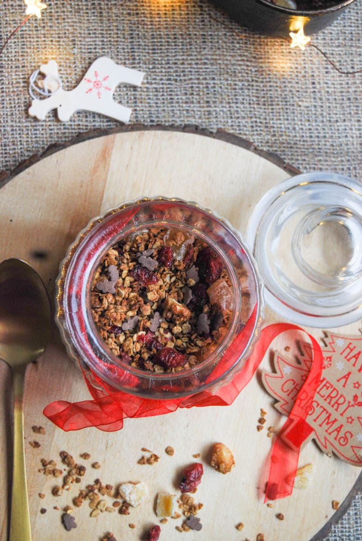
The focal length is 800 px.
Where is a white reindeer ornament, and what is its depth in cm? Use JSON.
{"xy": [85, 91], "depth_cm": 47.9}
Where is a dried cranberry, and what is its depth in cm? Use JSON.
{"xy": [208, 265], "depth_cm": 42.4}
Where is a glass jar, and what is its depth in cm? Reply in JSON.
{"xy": [83, 281], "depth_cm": 41.7}
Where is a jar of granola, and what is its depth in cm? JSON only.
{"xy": [159, 299], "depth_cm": 42.7}
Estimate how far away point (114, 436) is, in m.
0.441
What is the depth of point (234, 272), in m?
0.425
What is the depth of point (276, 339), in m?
0.453
